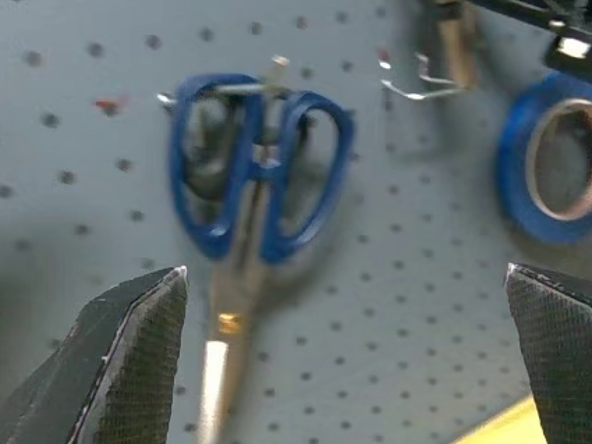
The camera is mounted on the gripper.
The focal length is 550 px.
(1) For this photo, is the point at 531,82 or the point at 219,138 closer to the camera?
Solution: point at 219,138
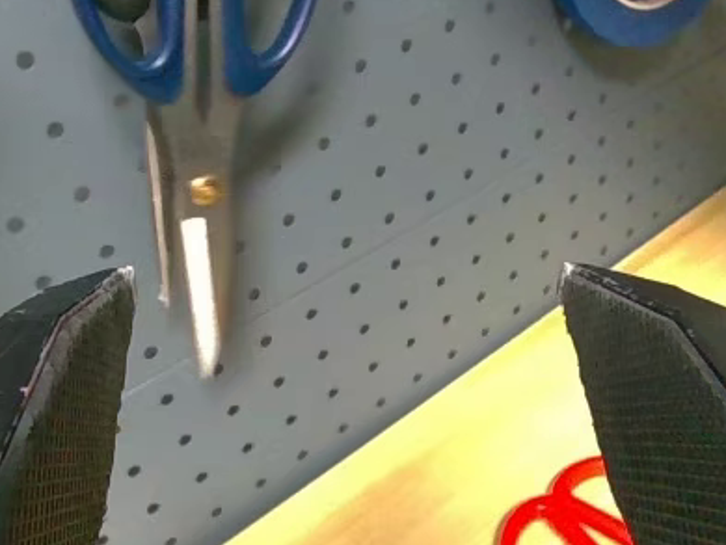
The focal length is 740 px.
(2) For this photo, is the point at 336,198 or the point at 43,451 closer to the camera?
Solution: point at 43,451
